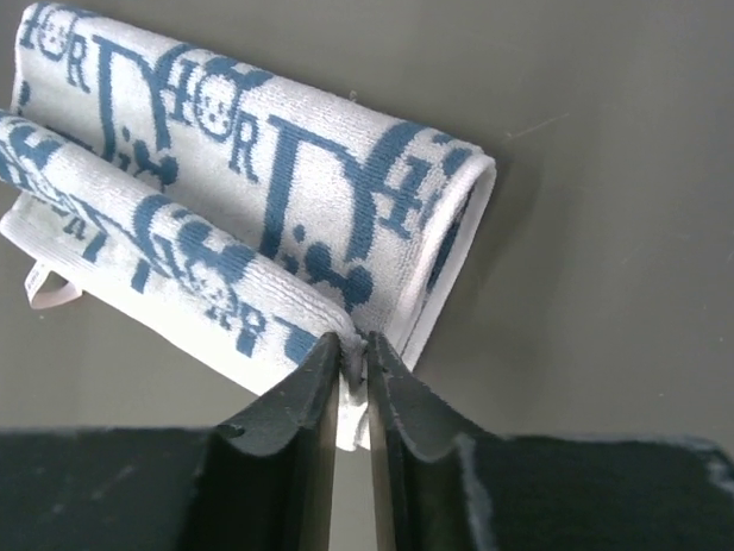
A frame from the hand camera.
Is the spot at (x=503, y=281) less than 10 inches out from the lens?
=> Yes.
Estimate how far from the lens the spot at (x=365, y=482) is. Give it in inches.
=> About 7.3 inches.
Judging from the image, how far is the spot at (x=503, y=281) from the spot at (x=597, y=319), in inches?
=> About 1.3 inches.
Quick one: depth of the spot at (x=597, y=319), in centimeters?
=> About 15.2 centimeters.
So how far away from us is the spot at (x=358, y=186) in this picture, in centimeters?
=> About 15.9 centimeters.
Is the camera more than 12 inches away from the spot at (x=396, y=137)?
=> No.
